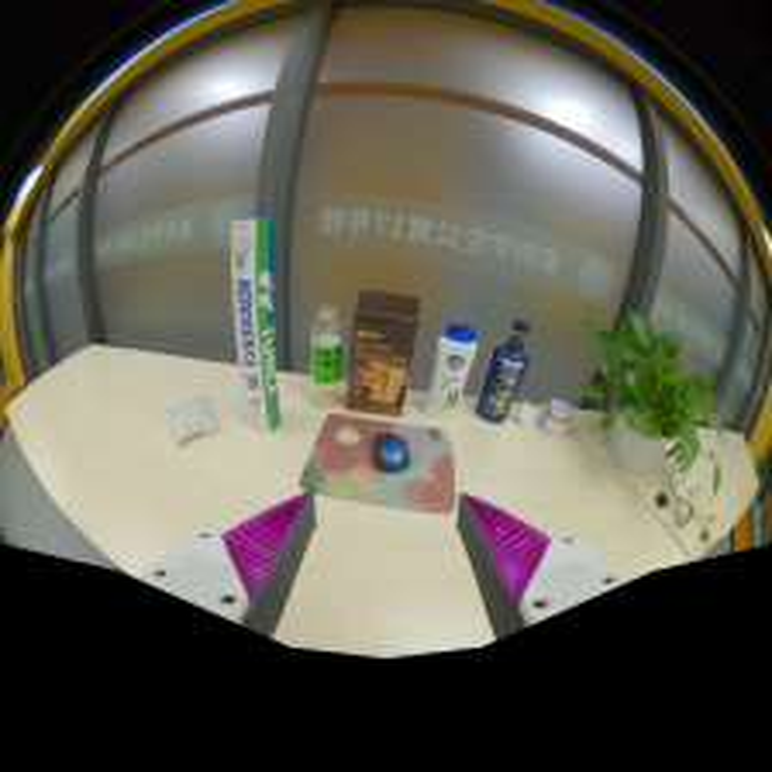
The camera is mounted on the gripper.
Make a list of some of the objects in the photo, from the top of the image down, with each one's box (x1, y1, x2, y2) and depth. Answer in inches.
shuttlecock tube: [231, 217, 279, 434]; 13.8 in
brown box: [348, 290, 420, 417]; 21.0 in
clear plastic bottle: [310, 307, 341, 410]; 22.2 in
dark blue pump bottle: [476, 317, 531, 424]; 22.7 in
white bottle: [424, 324, 479, 417]; 22.2 in
white tissue packet: [165, 396, 221, 445]; 19.9 in
small white jar: [538, 400, 572, 438]; 23.7 in
colorful mouse pad: [300, 414, 455, 514]; 20.4 in
blue computer mouse: [372, 431, 410, 472]; 19.6 in

